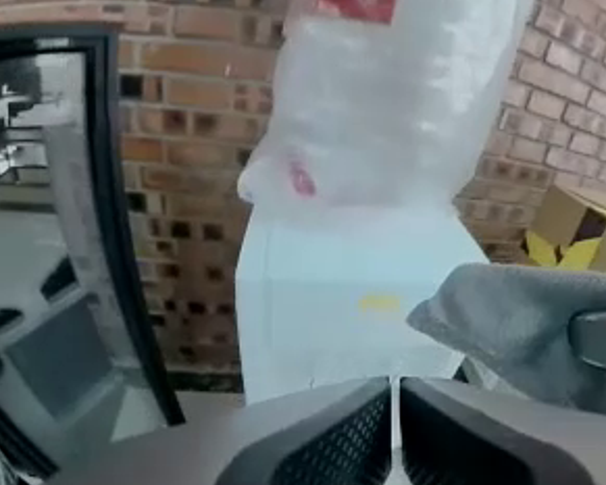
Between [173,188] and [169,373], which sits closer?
[173,188]

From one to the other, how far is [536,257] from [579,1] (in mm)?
539

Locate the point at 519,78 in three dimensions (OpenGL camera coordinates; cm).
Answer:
(40.2, 32.3, -45.7)

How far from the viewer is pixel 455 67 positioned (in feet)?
0.698

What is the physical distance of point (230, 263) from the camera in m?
0.717

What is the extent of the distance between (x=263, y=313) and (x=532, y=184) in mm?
663

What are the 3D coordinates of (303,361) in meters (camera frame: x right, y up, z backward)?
(-0.003, -0.126, -0.336)

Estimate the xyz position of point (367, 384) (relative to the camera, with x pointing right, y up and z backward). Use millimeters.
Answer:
(19, -47, -99)

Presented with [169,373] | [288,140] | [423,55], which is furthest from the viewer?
[169,373]

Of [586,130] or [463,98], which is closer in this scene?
[463,98]

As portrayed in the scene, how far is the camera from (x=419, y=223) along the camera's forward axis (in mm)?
325

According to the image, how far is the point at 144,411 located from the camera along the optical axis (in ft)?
2.839

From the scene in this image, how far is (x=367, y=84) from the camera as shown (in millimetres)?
229

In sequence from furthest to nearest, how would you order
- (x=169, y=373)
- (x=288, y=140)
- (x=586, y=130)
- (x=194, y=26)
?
(x=169, y=373) → (x=586, y=130) → (x=194, y=26) → (x=288, y=140)

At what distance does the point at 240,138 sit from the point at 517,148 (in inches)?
22.15

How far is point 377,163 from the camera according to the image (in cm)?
27.0

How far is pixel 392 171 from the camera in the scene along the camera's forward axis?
0.275 m

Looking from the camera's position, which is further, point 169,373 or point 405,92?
point 169,373

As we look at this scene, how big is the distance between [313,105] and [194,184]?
1.345 feet

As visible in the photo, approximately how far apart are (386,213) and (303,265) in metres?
0.098

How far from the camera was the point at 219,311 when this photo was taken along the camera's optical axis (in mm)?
805

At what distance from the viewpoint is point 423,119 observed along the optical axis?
0.242 metres

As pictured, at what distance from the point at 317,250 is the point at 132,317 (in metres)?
0.461
